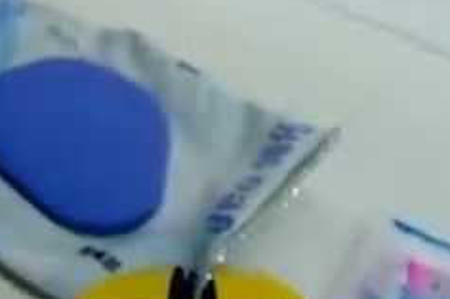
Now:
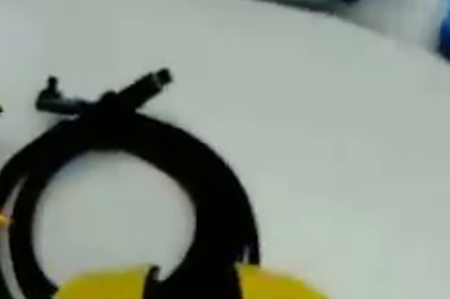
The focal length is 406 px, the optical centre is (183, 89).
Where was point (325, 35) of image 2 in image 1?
out of view
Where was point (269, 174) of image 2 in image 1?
out of view
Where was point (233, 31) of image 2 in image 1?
out of view
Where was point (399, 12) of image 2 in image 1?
out of view
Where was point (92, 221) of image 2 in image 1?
out of view
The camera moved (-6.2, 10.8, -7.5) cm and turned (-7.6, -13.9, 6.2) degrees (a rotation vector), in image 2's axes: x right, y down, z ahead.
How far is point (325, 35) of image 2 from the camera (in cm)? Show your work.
Match in image 1: out of view, so can't triangulate
Depth by eye ≈ 19.0 cm
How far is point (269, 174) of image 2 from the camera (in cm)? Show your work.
Match in image 1: out of view, so can't triangulate
Depth by eye ≈ 14.8 cm
